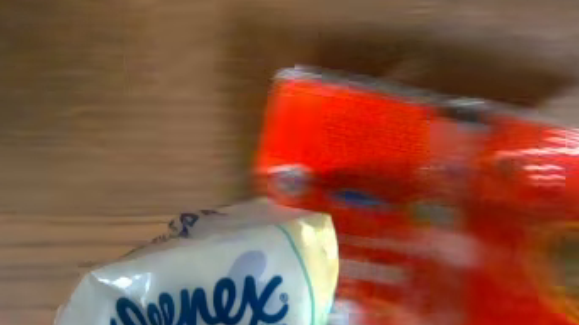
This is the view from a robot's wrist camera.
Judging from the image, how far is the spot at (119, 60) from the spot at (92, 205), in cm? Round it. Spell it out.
Four centimetres.
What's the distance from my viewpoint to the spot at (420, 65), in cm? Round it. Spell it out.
Sixteen centimetres.
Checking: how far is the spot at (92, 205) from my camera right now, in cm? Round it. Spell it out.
Fifteen centimetres.
